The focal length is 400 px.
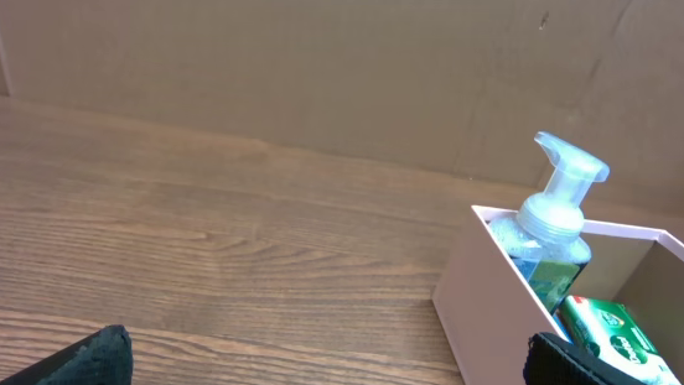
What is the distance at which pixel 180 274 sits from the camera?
0.334 meters

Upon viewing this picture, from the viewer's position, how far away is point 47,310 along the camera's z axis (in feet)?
0.906

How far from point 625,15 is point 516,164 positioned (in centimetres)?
23.4

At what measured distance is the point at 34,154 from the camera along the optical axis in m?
0.449

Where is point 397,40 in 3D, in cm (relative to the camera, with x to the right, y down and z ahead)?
(7.3, -20.3, 54.3)

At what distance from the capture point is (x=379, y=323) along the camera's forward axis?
1.087ft

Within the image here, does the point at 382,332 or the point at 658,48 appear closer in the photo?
the point at 382,332

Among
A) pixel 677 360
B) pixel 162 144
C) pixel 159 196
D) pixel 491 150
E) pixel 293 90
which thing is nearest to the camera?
pixel 677 360

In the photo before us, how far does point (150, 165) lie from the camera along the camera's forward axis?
0.481 metres

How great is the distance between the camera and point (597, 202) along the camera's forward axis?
662mm

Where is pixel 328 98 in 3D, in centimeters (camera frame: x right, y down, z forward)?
(-1.9, -13.4, 58.0)

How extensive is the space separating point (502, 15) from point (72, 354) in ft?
1.927

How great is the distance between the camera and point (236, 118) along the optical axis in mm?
589

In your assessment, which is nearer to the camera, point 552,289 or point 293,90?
point 552,289

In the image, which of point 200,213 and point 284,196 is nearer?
point 200,213

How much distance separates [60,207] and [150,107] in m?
0.242

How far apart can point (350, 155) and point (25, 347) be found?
460 mm

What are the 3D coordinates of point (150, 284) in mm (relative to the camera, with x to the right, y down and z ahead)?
(-154, 74, 318)

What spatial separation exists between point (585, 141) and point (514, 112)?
0.424ft

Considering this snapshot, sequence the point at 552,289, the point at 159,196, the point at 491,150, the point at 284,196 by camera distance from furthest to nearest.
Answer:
the point at 491,150 > the point at 284,196 > the point at 159,196 > the point at 552,289

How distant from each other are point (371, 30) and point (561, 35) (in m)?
0.255

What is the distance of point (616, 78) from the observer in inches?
22.74

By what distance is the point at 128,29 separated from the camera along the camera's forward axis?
0.524 m
